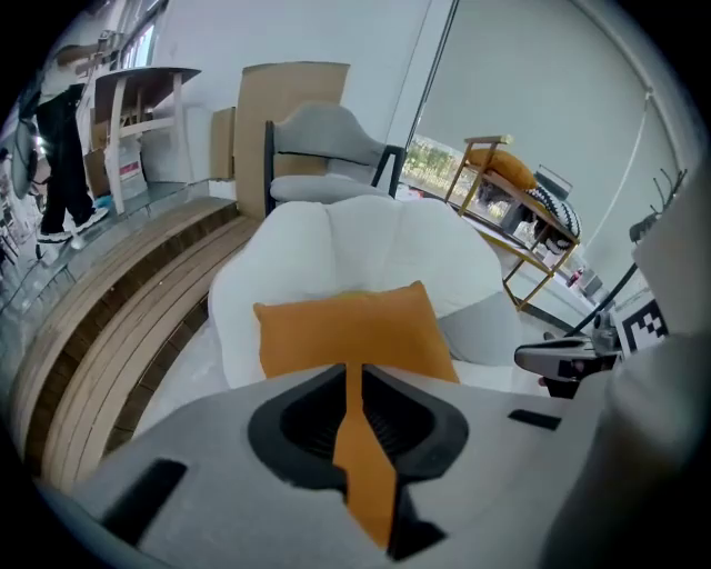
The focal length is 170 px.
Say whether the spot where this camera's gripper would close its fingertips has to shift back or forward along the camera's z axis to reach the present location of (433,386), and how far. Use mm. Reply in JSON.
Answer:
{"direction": "back", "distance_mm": 41}

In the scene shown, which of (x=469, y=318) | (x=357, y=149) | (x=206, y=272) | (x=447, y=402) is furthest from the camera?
(x=357, y=149)

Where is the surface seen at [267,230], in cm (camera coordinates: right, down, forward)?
(-21.3, -13.3, 36.7)

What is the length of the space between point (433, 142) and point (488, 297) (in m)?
0.875

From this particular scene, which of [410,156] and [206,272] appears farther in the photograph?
[410,156]

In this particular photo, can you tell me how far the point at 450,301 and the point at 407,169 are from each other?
0.893m

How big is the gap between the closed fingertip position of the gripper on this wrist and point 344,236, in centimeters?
39.2

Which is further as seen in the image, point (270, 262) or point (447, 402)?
point (270, 262)

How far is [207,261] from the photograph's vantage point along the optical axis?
58.2cm

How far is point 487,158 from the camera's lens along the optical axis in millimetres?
386

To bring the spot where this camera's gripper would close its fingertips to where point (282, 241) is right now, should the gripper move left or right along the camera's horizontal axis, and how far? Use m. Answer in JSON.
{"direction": "left", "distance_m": 0.181}

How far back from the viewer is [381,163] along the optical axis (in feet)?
2.048

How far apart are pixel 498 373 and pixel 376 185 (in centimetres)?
87.8

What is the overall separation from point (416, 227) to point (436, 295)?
23.2 centimetres

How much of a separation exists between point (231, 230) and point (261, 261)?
686 mm

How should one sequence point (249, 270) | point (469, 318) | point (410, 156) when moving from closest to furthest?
point (249, 270), point (469, 318), point (410, 156)

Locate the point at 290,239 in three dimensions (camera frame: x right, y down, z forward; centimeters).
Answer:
(-15.6, -11.1, 38.0)

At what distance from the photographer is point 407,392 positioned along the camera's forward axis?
0.065 metres

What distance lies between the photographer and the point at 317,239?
415mm

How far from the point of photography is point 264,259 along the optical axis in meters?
0.353

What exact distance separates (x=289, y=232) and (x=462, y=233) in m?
0.536

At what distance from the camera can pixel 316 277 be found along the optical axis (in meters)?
0.419

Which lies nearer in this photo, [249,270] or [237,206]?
[249,270]

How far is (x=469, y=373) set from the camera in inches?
15.65

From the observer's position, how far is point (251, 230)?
814mm

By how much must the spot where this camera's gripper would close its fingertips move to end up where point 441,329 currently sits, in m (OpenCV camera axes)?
(0.273, 0.090, 0.394)

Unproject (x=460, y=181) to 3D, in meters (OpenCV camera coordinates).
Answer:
(0.684, -0.680, 0.886)
